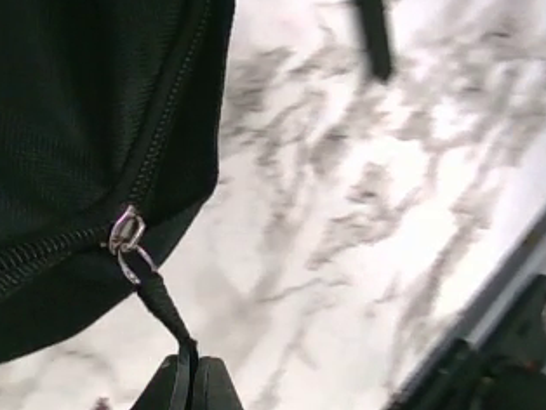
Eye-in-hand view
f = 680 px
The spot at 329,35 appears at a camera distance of 32.0cm.
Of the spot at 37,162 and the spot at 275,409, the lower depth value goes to the spot at 37,162.
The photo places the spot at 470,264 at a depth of 42.8cm.
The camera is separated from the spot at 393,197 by 36.7cm.
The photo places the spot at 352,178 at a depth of 34.3cm.
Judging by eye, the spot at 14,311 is 21.1cm from the camera.
